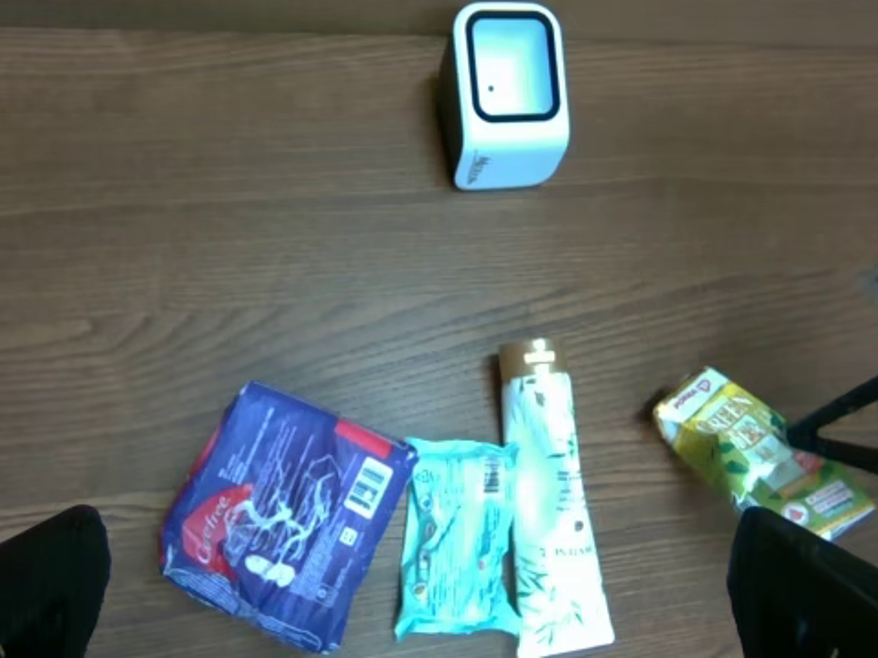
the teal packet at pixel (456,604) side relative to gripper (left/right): right
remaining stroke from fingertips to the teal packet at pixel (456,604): 192 mm
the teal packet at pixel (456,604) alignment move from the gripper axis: right 31 mm; down 250 mm
